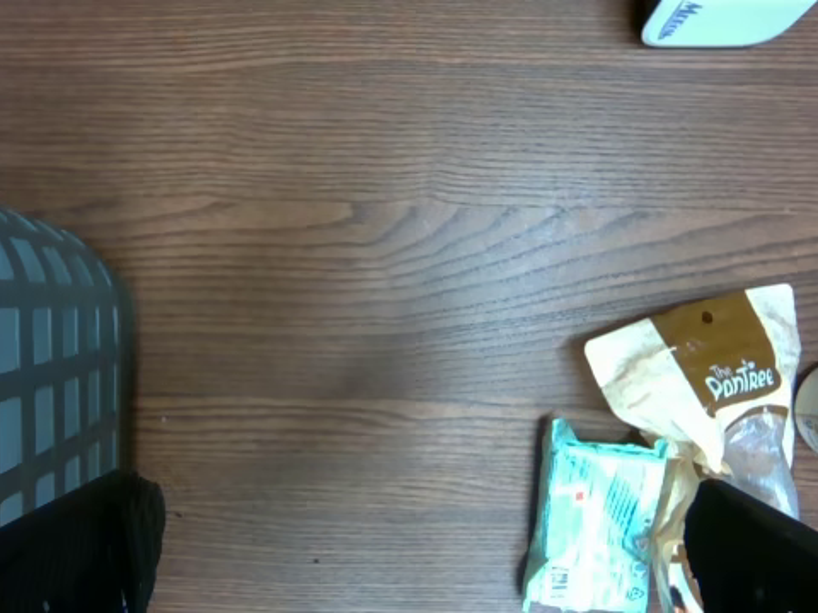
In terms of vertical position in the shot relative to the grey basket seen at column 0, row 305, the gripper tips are further down.
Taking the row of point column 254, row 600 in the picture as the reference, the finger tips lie above it.
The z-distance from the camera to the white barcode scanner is 12.6 inches.
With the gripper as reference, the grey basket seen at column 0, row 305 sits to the left.
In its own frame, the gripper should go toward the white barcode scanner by 7.4 inches to the right and 3.1 inches up.
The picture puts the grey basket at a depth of 7.8 inches.
